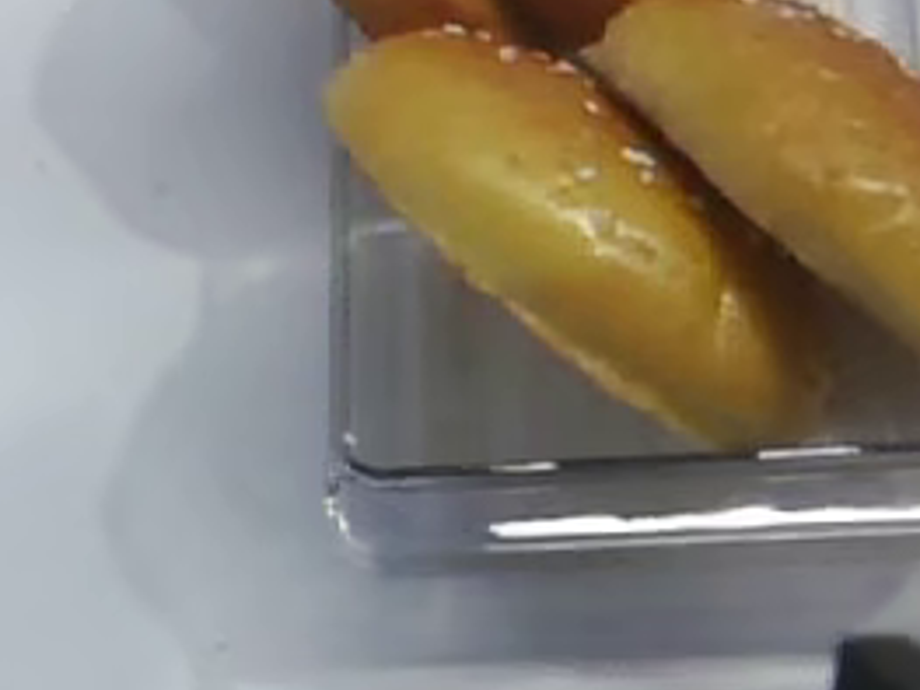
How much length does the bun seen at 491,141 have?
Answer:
Around 0.085 meters, longest side.
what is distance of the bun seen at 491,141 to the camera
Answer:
That's 0.239 meters.
